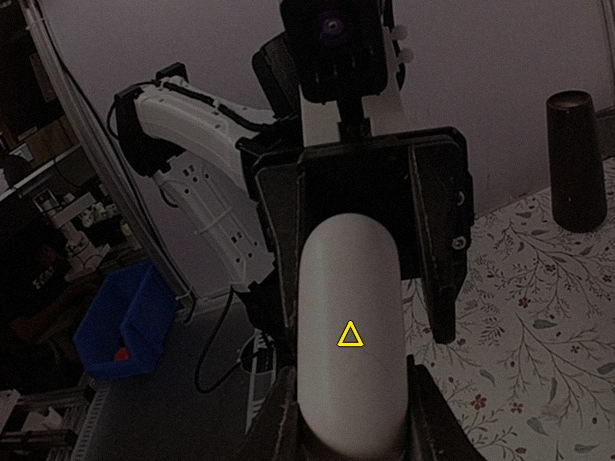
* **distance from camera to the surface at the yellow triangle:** 2.9 in
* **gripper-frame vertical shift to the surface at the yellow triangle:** 1.1 in up
